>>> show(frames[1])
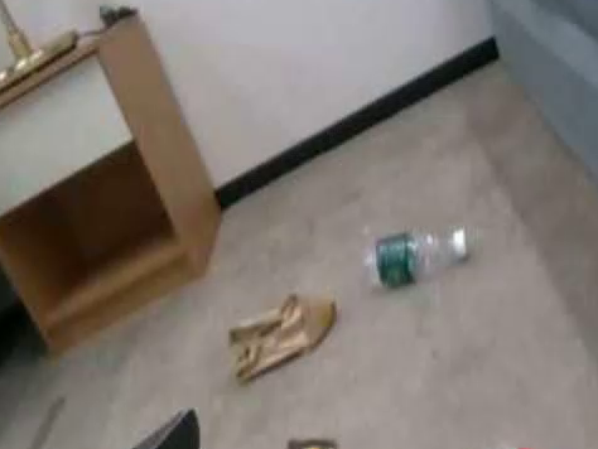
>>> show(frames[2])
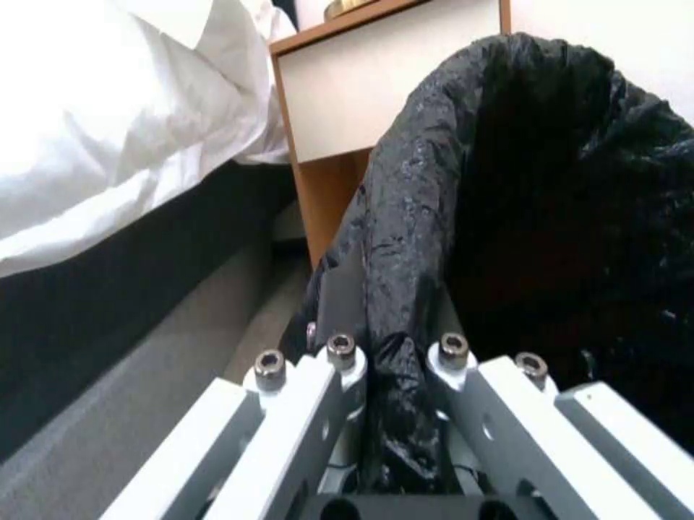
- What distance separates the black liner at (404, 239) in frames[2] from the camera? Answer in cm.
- roughly 10 cm
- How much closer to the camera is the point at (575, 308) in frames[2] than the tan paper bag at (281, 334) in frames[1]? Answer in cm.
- 79 cm
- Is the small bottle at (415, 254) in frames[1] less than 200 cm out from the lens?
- yes
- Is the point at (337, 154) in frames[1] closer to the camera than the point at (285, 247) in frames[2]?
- no
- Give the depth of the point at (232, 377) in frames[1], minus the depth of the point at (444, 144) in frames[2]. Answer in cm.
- 94 cm
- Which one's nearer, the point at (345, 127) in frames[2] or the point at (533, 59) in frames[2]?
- the point at (533, 59) in frames[2]
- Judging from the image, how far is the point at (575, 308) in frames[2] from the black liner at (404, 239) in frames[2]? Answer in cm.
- roughly 16 cm
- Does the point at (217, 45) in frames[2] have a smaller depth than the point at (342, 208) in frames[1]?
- yes
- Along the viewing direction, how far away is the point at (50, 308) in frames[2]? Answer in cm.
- roughly 35 cm
